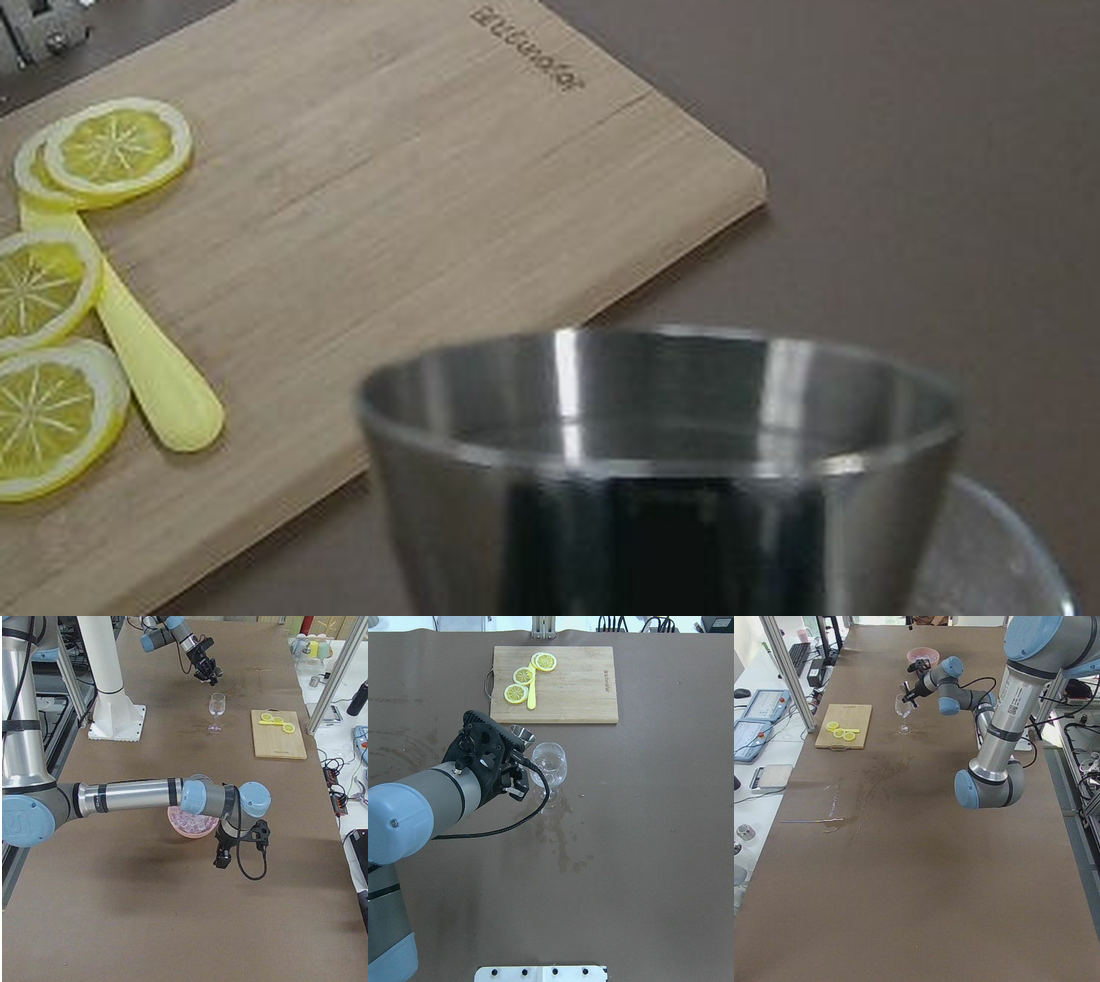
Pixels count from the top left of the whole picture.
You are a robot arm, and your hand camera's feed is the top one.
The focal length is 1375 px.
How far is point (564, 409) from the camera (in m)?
0.235
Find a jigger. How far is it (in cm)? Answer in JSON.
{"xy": [664, 597], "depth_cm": 17.6}
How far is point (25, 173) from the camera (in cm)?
54.2
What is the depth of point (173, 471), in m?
0.446
